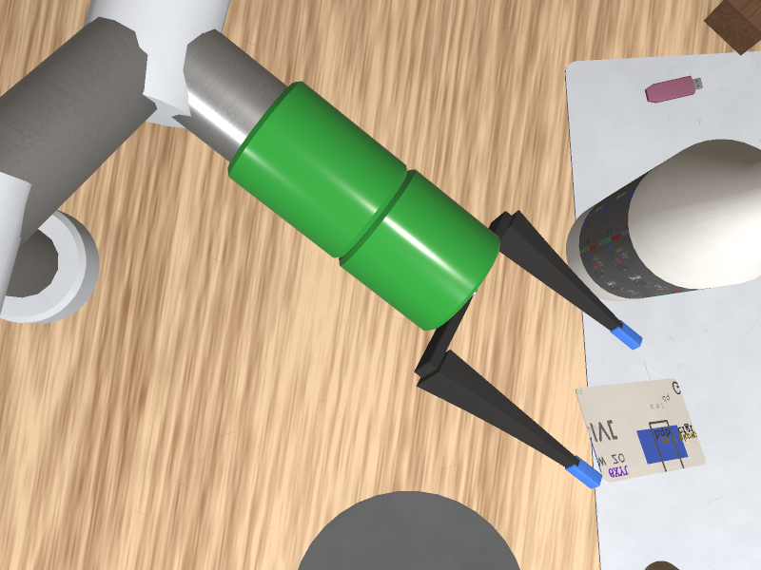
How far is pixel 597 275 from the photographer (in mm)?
535

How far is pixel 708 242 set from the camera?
381 millimetres

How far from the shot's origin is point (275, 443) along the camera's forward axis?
0.59 m

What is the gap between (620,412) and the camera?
1.496 ft

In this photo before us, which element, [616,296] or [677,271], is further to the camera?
[616,296]

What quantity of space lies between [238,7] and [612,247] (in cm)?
34.0

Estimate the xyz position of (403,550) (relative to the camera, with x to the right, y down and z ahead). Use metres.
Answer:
(0.017, 0.194, 0.577)

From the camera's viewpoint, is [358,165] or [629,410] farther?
[629,410]

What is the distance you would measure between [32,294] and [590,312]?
378 mm

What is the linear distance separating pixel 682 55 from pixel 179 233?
40.6 centimetres

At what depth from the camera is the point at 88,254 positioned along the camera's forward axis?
57.2 centimetres

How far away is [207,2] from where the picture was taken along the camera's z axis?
0.39 metres

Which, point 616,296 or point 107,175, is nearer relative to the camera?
point 616,296

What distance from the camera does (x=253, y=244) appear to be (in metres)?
0.60

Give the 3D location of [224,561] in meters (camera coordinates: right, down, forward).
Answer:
(-0.115, 0.204, 0.581)

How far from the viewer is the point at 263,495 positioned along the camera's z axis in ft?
1.92

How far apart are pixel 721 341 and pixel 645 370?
0.201ft
